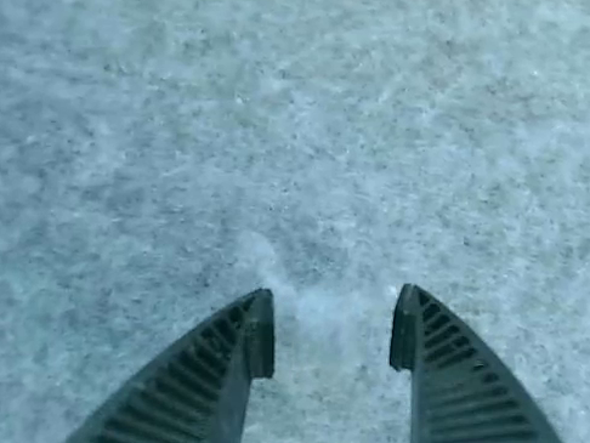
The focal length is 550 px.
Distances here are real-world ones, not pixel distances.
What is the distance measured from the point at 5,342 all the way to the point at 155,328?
3.8 centimetres

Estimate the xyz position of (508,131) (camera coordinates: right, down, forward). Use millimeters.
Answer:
(63, -27, 159)

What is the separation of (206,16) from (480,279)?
0.363ft

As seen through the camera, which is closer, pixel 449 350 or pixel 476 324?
pixel 449 350

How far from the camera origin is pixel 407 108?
160 mm

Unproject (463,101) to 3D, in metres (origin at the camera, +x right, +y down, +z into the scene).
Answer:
(0.050, -0.036, 0.161)

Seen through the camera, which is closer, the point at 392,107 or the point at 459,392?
the point at 459,392

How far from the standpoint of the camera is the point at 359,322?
15.2 cm

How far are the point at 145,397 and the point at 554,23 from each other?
157 millimetres

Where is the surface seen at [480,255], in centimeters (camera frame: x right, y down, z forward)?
(5.3, 1.0, 15.4)

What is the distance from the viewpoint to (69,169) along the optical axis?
15.3 cm

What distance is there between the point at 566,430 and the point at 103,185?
0.143m

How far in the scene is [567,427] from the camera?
5.82 inches

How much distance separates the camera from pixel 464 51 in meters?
0.163

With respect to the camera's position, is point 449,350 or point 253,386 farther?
point 253,386

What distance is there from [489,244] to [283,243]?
59 mm

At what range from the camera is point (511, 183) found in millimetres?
157

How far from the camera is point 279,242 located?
0.154m

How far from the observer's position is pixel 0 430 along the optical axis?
0.143m

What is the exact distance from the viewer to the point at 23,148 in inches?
6.01

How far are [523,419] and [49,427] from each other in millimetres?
115
